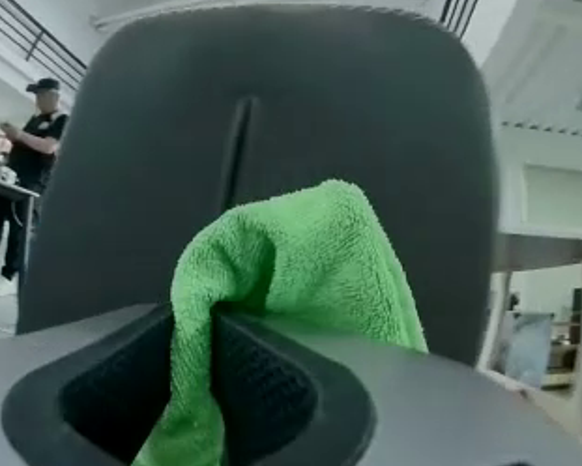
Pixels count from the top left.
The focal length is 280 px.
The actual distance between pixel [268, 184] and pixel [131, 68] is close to 0.138 m.
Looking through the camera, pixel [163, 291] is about 0.172 m away.
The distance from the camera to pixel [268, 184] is 0.166 m.
